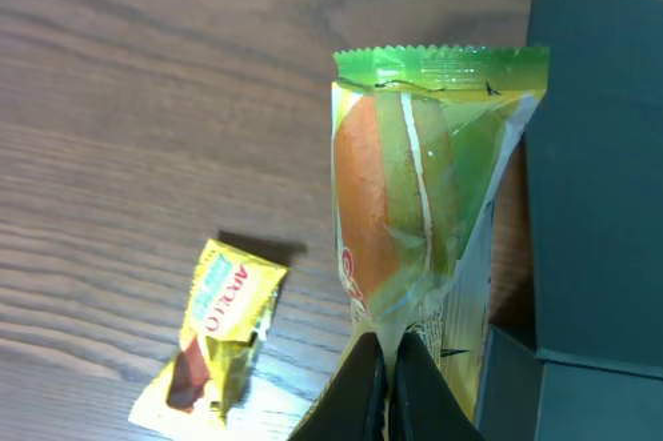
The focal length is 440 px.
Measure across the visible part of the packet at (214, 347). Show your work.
True span ≈ 4.7 cm
Edges: (180, 332), (251, 364)
Span in the image = √((251 - 180)² + (364 - 332)²) = 78 px
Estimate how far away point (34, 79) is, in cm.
27.7
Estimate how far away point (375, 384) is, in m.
0.072
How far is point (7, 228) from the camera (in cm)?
26.7
